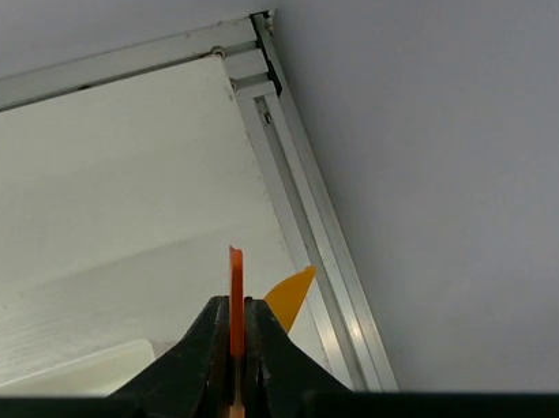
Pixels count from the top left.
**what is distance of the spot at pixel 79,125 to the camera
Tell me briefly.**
Roughly 15 in from the viewpoint.

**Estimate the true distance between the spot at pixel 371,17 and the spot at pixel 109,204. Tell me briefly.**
approx 8 in

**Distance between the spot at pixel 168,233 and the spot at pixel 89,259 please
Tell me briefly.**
2 in

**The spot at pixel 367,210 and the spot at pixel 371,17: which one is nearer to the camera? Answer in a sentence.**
Pretty sure it's the spot at pixel 371,17.

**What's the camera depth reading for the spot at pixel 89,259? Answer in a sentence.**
The spot at pixel 89,259 sits about 14 in away.

